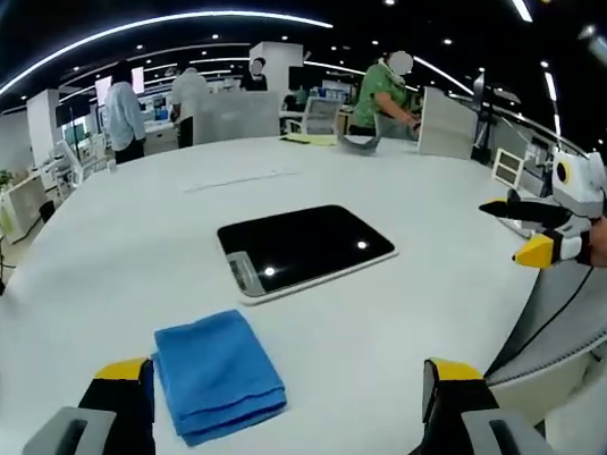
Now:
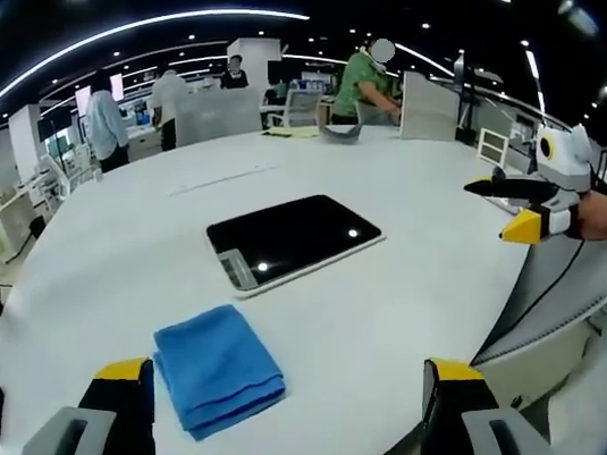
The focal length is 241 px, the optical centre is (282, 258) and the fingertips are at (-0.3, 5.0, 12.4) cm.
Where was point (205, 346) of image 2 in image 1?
[206, 351]
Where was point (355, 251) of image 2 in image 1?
[367, 265]
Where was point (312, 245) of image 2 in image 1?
[323, 254]
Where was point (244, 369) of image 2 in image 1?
[245, 379]
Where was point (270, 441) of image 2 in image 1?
[266, 454]
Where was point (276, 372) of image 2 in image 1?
[278, 385]
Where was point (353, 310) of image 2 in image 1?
[361, 325]
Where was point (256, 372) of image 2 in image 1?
[258, 383]
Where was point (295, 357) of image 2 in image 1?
[298, 370]
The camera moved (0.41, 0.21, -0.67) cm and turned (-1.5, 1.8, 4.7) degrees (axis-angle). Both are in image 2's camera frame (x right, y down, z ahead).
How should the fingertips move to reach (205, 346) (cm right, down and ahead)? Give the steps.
In image 1: (206, 351)
Lens distortion: small
Without the rotation = (206, 351) rotated by (1.5, -1.8, -4.7) degrees = (206, 351)
Shift in y = 351 - 346 = 5 px, too small to triangulate
Depth by eye ~ 19.3 cm
Right of the camera ~ -6.8 cm
Down from the camera ~ 7.8 cm
Offset = (right, down, depth) - fingertips = (-6.8, 7.8, 19.3) - (-0.3, 5.0, 12.4) = (-6.5, 2.8, 6.9) cm
Would closing now pinch that exact spot? no
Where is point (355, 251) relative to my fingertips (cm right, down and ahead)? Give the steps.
In image 1: (367, 265)
Lens distortion: small
Without the rotation = (367, 265) rotated by (1.5, -1.8, -4.7) degrees = (359, 252)
Shift in x = 359 - 355 = 4 px, too small to triangulate
Depth by eye ~ 30.7 cm
Right of the camera ~ 9.6 cm
Down from the camera ~ -0.9 cm
Offset = (right, down, depth) - fingertips = (9.6, -0.9, 30.7) - (-0.3, 5.0, 12.4) = (9.9, -5.9, 18.3) cm
Would closing now pinch that exact spot? no
